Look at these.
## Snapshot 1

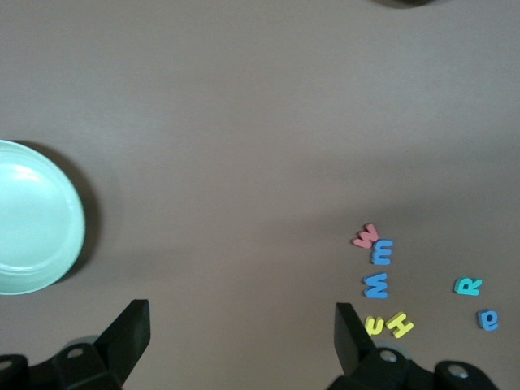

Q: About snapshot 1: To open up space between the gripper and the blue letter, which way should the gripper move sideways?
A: left
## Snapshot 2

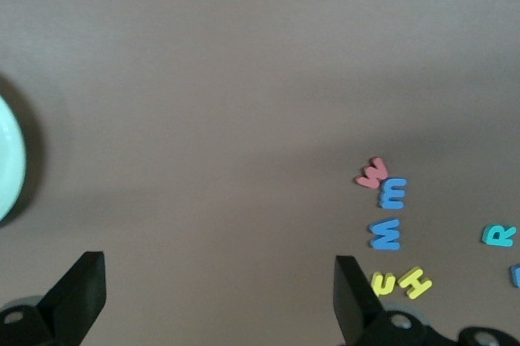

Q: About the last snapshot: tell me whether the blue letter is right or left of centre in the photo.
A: right
